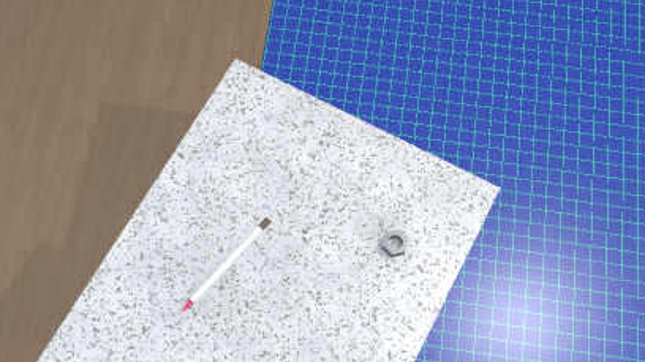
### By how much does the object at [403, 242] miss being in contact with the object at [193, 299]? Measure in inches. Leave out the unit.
5

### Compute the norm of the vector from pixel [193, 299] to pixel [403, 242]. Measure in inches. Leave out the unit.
9

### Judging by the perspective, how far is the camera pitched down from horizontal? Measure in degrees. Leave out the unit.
67

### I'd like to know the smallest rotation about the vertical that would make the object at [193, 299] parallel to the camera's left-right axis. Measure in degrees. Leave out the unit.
50

